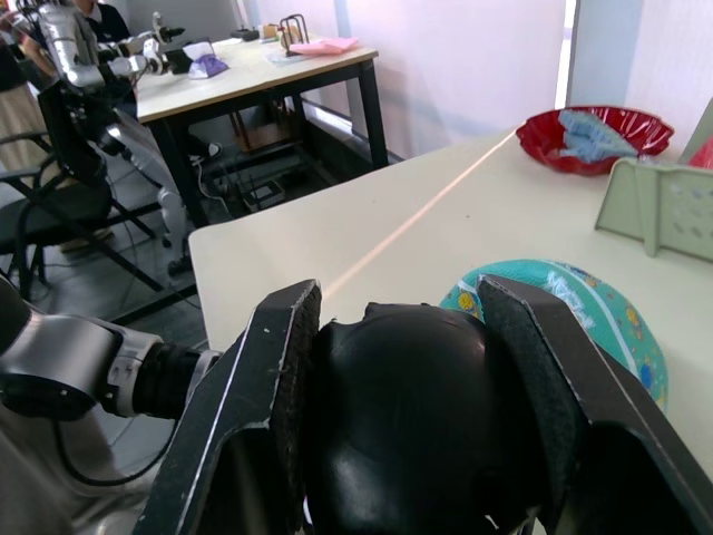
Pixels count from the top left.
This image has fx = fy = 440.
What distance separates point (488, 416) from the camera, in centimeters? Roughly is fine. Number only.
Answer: 7
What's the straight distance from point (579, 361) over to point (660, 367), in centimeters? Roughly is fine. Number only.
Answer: 27
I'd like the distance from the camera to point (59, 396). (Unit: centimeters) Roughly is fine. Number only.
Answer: 34
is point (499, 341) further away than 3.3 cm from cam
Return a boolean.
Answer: true
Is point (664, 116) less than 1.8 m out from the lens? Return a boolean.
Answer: true
